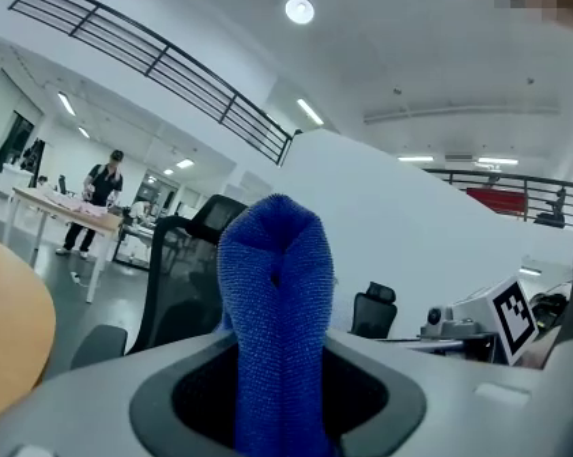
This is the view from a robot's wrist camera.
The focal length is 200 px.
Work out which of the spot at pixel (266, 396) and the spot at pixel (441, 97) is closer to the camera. spot at pixel (266, 396)
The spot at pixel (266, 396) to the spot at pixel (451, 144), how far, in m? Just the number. 7.49
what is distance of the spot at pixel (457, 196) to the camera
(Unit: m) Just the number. 1.91
